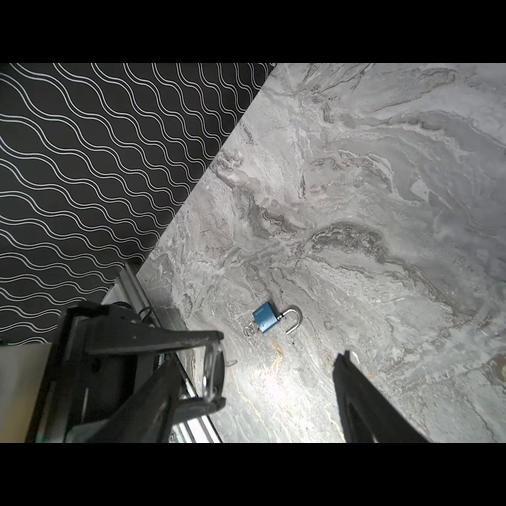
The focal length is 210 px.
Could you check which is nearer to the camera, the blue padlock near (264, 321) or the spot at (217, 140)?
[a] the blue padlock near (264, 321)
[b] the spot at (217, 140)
a
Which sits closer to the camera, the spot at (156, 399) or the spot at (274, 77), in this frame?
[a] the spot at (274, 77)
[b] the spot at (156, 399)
b
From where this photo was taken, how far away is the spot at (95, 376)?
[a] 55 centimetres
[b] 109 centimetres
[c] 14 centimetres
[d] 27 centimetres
c
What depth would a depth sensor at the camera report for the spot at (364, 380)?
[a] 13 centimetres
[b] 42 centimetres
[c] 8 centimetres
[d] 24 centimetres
c
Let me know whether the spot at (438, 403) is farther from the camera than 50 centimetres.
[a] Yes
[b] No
b
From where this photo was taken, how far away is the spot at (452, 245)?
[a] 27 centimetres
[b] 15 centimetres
a
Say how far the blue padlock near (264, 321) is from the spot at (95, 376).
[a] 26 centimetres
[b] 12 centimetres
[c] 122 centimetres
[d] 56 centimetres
a
